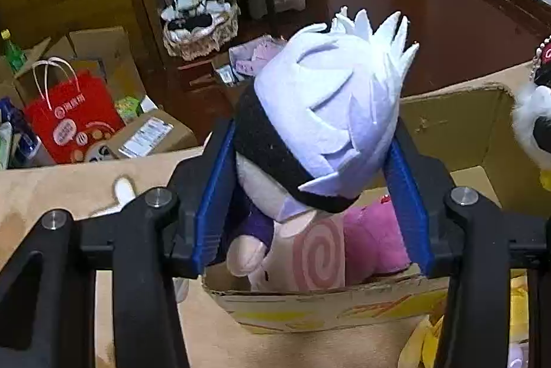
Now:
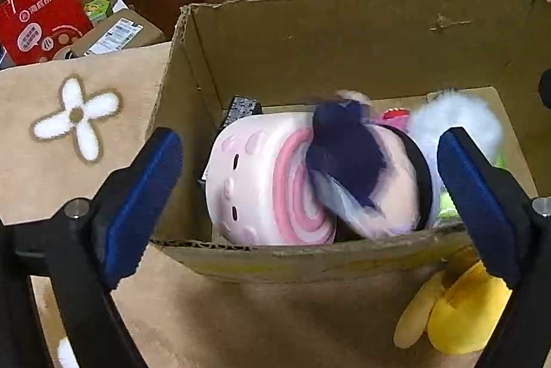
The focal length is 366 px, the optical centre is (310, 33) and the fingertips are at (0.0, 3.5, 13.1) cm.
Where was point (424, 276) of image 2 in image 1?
[418, 320]
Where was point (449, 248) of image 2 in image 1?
[433, 293]
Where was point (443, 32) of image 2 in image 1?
[427, 131]
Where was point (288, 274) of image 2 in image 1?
[311, 321]
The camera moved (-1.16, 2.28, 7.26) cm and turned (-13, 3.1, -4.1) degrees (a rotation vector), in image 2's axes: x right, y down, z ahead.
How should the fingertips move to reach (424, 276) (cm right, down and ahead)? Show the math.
Same point in image 1: (418, 320)
Lens distortion: too large to triangulate
Depth by eye ≈ 18.6 cm
Right of the camera ≈ 7.2 cm
Down from the camera ≈ 15.4 cm
From the fingertips = (right, down, depth) − fingertips = (7.2, 15.4, 18.6) − (0.0, 3.5, 13.1) = (7.2, 11.9, 5.5) cm
If I closed now, would that point be between the fingertips? no
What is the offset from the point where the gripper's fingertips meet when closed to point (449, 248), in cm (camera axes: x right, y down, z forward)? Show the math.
Same point in image 1: (433, 293)
Lens distortion: large, but it has little effect on this depth
Without the rotation = (433, 293) rotated by (13, -3.1, 4.1) degrees = (385, 187)
Parallax in x = 385 − 449 = -64 px
Pixels from centre = 385 − 310 = 75 px
Depth = (focal length × move right − pixels from centre × move ahead) / parallax = (366 × (-1.16) − 75 × 7.26) / (-64) = (-424.56 − 544.5) / (-64) = -969.06 / (-64) = 15.1 cm
Right of the camera ≈ 7.0 cm
Down from the camera ≈ 10.8 cm
From the fingertips = (right, down, depth) − fingertips = (7.0, 10.8, 15.1) − (0.0, 3.5, 13.1) = (7.0, 7.3, 2.0) cm
If I closed now, would that point be between the fingertips? no
